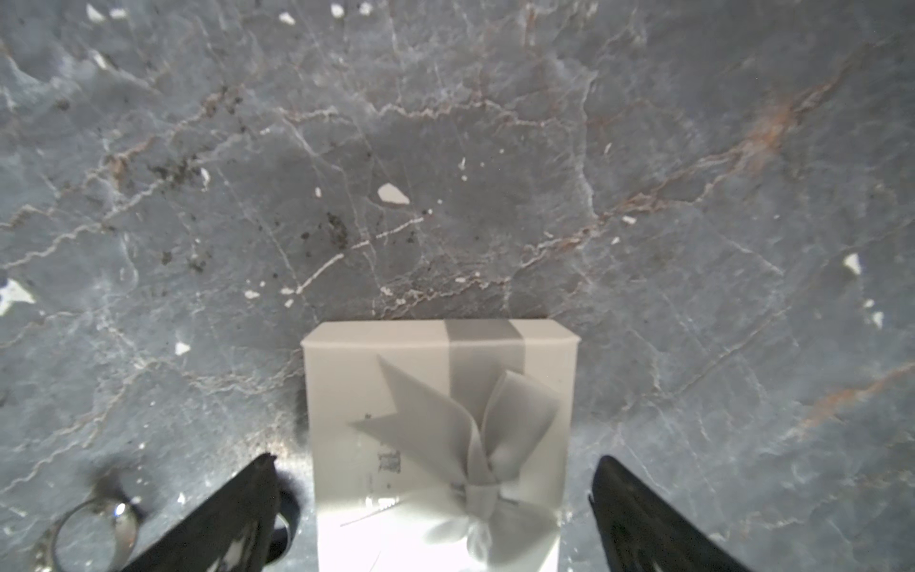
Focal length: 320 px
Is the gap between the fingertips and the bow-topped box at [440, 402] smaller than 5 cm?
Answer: yes
